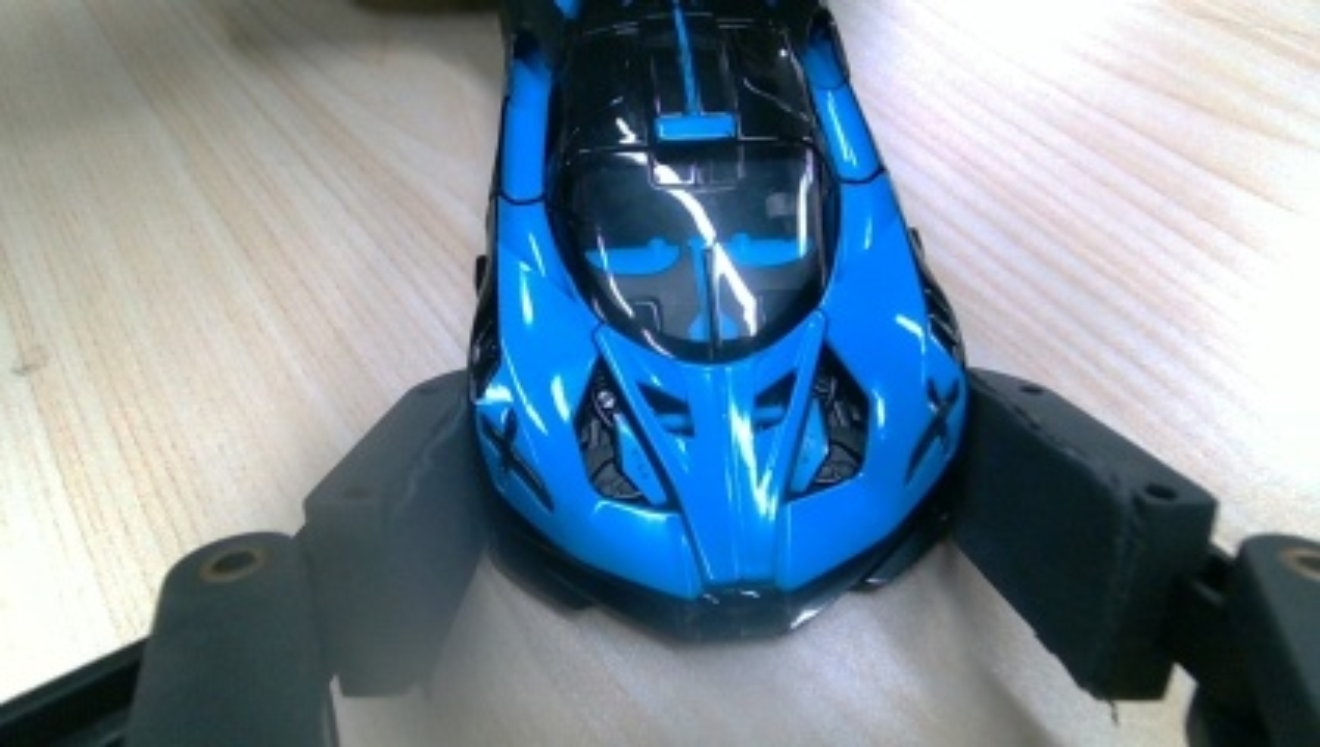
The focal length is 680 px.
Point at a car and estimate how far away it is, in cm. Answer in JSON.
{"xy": [717, 368], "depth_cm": 7.9}
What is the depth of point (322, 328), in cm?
12.2
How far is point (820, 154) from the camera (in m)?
0.091
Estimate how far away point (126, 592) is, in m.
0.099
